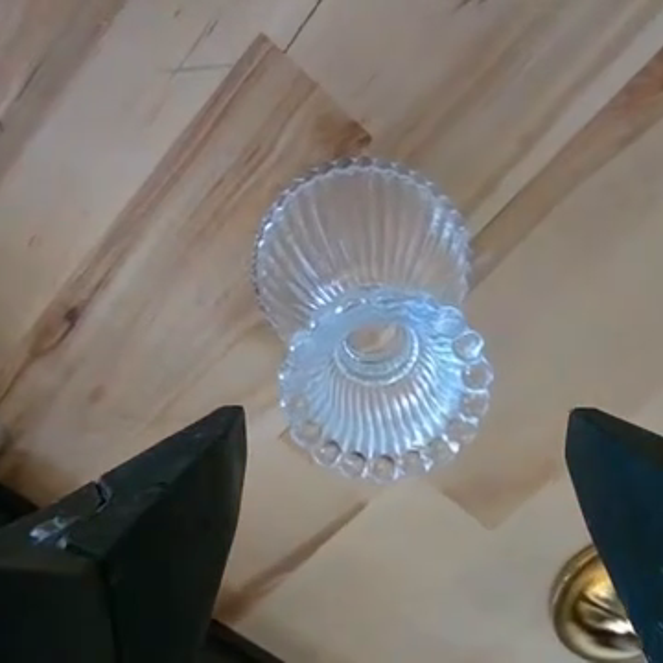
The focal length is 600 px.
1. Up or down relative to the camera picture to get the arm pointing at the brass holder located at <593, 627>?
I'd say down.
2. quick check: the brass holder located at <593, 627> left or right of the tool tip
That's right.
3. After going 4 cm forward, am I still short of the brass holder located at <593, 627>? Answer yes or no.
yes
